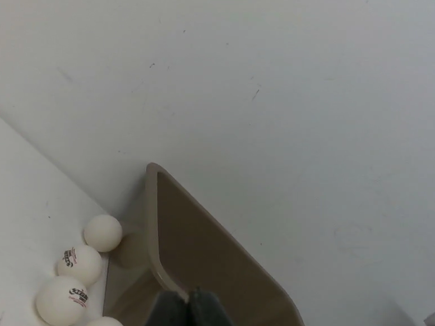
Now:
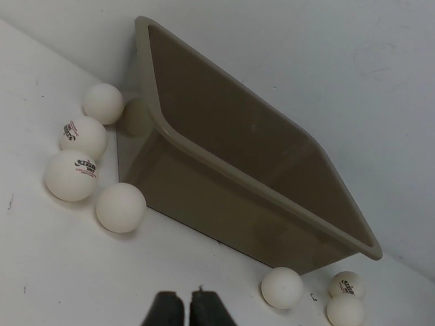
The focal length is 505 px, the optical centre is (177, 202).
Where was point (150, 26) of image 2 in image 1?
[159, 172]
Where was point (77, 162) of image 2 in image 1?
[72, 291]
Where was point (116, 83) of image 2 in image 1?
[118, 214]
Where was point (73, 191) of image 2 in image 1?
[60, 318]
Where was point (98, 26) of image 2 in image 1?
[112, 162]
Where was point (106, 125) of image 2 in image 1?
[102, 253]
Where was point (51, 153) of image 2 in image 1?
[47, 277]
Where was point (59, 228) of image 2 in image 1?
out of view
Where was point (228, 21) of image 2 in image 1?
[229, 179]
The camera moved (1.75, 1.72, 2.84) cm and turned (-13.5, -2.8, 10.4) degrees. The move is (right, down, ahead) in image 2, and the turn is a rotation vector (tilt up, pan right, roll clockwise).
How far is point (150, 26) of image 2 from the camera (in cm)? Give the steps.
Same point in image 1: (159, 172)
Lens distortion: small
Corrected for the turn = (159, 172) rotated by (13.5, 2.8, -10.4) degrees = (167, 51)
Shift in y = 51 − 26 = 25 px
Pixels from centre = 51 − 202 = -151 px
Depth = (focal length × move down − pixels from centre × move ahead) / shift = (505 × 1.72 − (-151) × 2.84) / 25 = (868.6 − (-428.84)) / 25 = 1297.44 / 25 = 51.9 cm
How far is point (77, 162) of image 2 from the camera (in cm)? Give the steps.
Same point in image 1: (72, 291)
Lens distortion: small
Corrected for the turn = (72, 291) rotated by (13.5, 2.8, -10.4) degrees = (106, 186)
Shift in x = 106 − 77 = 29 px
Pixels from centre = 106 − 177 = -71 px
Depth = (focal length × move right − pixels from centre × move ahead) / shift = (505 × 1.75 − (-71) × 2.84) / 29 = (883.75 − (-201.64)) / 29 = 1085.39 / 29 = 37.4 cm
